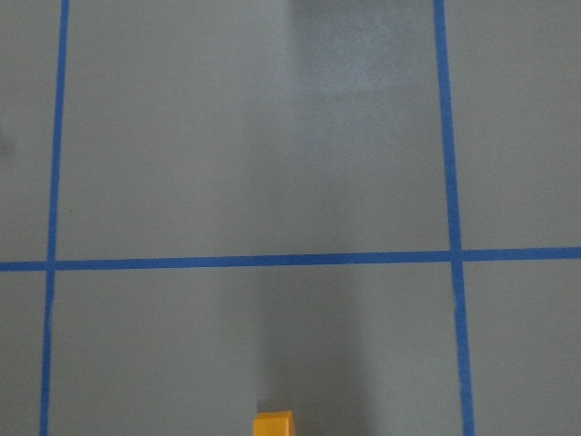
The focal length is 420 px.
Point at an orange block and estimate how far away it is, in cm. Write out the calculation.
Location: (273, 423)
Endpoints: (252, 423), (293, 423)
Size in pixels = 293 - 252 = 41 px
Physical size ≈ 3.5 cm
Distance = focal length · physical size / size in pixels = 420 · 3.5 / 41 = 35.9 cm
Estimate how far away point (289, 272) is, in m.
0.394
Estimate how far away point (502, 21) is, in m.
0.387
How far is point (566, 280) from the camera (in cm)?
35.5
